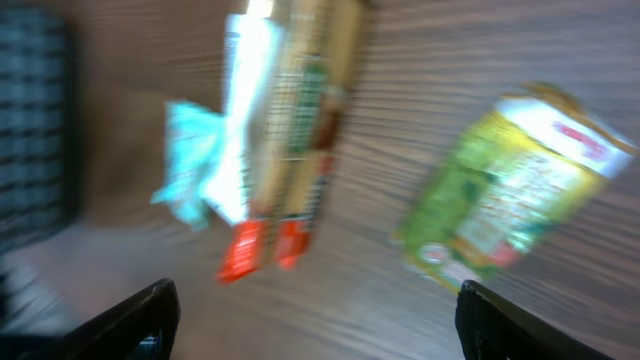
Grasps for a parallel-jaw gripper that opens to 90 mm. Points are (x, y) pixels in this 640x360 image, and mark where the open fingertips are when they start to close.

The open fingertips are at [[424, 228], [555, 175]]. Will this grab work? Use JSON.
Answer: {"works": false, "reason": "too_narrow"}

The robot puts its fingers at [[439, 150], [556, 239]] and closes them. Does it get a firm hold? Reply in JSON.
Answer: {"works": true}

